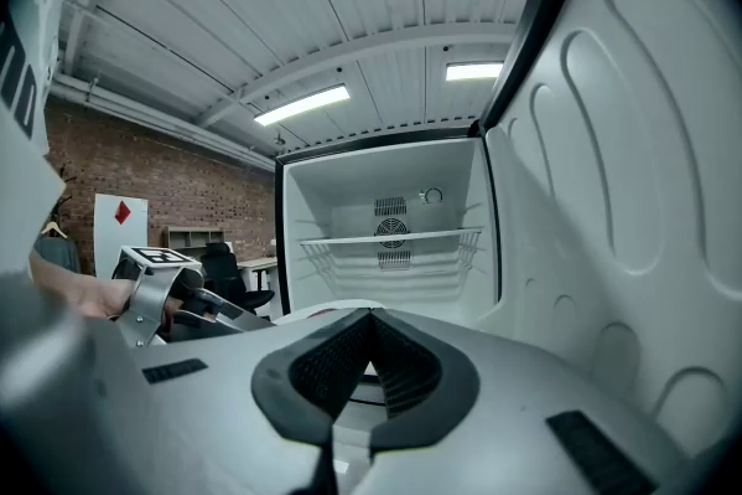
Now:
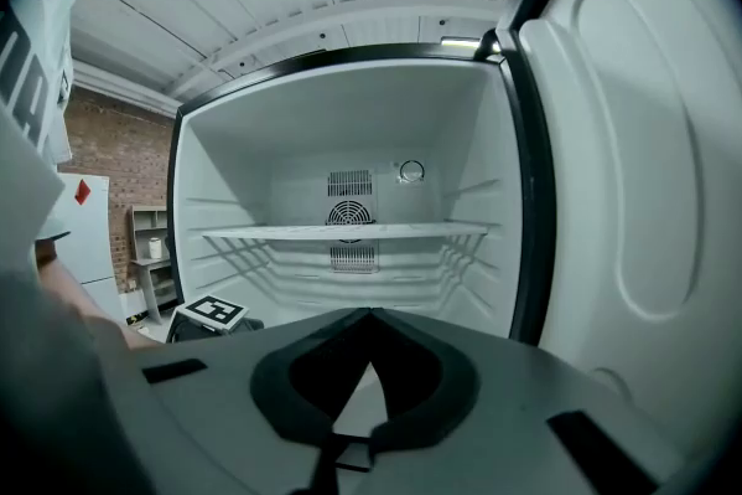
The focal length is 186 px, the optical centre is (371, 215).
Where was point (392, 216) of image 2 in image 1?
[421, 227]
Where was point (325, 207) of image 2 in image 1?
[374, 224]
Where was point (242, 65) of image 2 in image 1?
[267, 98]
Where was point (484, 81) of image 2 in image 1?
[474, 146]
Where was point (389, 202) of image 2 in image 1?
[419, 218]
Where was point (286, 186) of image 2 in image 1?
[344, 210]
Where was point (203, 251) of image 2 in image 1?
[300, 254]
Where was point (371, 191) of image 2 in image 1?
[405, 211]
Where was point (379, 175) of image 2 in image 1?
[411, 200]
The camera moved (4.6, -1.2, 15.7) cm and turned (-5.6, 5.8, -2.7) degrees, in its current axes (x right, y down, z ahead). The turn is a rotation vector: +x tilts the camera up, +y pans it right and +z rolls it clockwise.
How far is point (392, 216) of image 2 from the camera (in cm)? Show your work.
Match in image 1: (421, 227)
Lens distortion: small
With the camera's turn undone = (421, 227) rotated by (5.6, -5.8, 2.7) degrees = (401, 211)
Shift in x = 401 - 392 = 9 px, too small to triangulate
Estimated depth ≈ 35.3 cm
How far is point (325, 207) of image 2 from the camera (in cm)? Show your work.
Match in image 1: (374, 224)
Lens distortion: small
With the camera's turn undone = (374, 224) rotated by (5.6, -5.8, 2.7) degrees = (355, 205)
Shift in x = 355 - 325 = 30 px
Pixels from centre = 355 - 371 = -16 px
Depth = (focal length × move right - pixels from centre × move ahead) / shift = (186 × 4.6 - (-16) × 15.7) / 30 = (855.6 - (-251.2)) / 30 = 1106.8 / 30 = 36.9 cm
